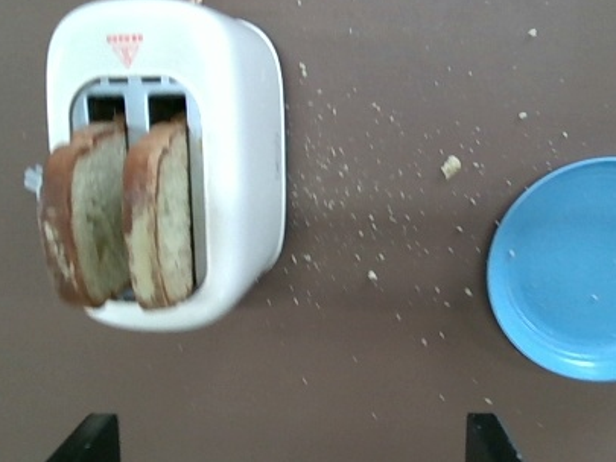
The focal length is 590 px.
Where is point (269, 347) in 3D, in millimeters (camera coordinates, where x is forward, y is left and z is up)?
(575, 36, -112)

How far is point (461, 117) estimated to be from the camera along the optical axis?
503mm

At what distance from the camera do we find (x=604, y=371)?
515 millimetres

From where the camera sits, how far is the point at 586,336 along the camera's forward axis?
0.523 meters

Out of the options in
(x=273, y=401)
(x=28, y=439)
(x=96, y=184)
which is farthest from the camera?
(x=28, y=439)

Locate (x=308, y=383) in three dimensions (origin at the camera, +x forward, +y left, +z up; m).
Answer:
(0.578, -0.001, -0.148)

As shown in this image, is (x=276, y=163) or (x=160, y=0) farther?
(x=276, y=163)

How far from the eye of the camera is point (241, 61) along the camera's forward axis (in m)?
0.390

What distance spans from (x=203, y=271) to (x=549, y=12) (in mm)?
352

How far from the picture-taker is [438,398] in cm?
56.3

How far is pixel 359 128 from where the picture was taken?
1.699 feet

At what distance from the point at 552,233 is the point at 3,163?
0.515 meters

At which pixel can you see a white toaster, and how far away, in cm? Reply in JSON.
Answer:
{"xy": [239, 158], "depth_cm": 38.8}

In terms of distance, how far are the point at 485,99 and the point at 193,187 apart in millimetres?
266

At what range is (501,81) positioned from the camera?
49.2 centimetres

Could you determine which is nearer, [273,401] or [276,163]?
[276,163]

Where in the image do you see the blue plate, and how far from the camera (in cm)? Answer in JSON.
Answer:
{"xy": [610, 266], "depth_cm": 50.7}

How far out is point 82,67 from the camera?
37.5 centimetres

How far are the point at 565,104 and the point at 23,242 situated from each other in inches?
20.53
